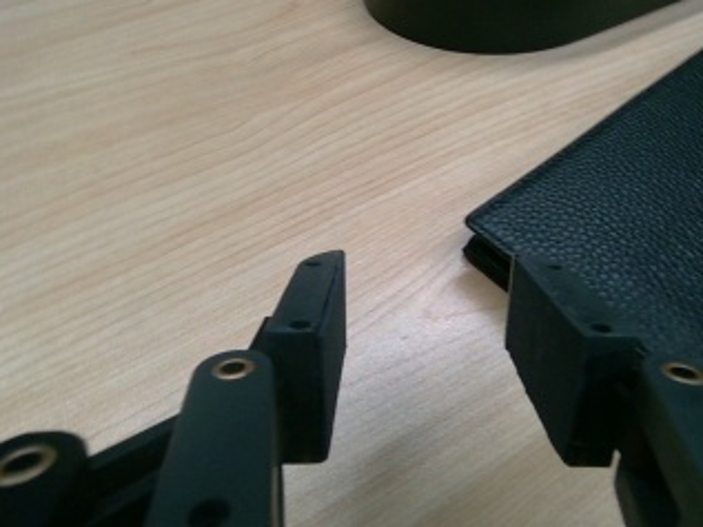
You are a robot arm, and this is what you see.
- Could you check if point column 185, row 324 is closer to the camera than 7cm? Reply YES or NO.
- NO
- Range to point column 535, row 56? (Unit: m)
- 0.232m
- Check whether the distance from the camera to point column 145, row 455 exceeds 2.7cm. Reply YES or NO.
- YES
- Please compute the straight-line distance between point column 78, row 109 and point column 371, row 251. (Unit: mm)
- 171mm
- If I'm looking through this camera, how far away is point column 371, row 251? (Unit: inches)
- 6.6in
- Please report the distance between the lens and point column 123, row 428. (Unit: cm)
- 13.7cm
